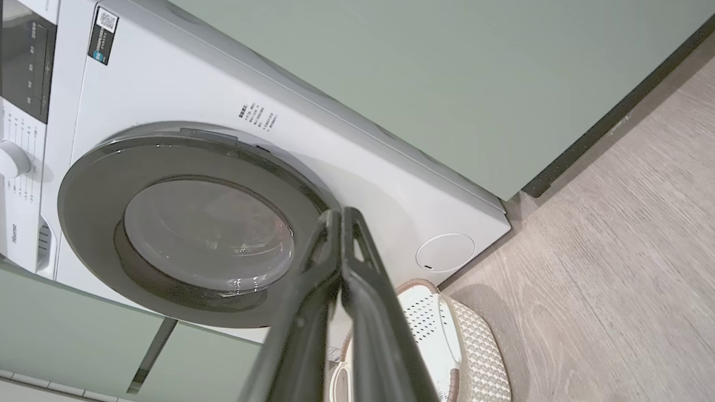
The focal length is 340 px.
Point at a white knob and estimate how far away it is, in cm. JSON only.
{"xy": [9, 159], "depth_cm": 49.0}
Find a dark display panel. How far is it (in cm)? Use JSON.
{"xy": [24, 65], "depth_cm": 42.8}
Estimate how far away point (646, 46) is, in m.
0.417
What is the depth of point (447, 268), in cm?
65.1
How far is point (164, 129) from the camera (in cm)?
44.6
